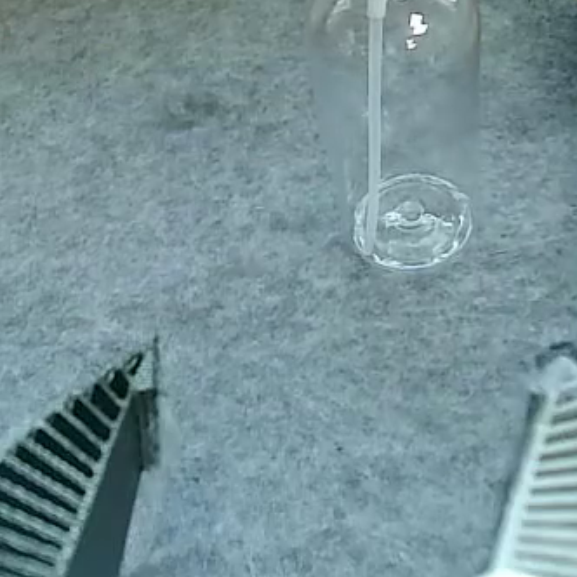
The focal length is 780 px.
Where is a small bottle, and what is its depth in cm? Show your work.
Position in the image: (395, 14)
Edges: (310, 50), (478, 50)
Span in the image = 478 − 310 = 168 px
Actual span ≈ 3.9 cm
Depth = focal length × actual span ÷ span in the image = 780 × 3.9 ÷ 168 = 18.1 cm
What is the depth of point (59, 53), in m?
0.355
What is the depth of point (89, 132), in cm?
31.9
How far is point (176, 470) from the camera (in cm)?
22.6
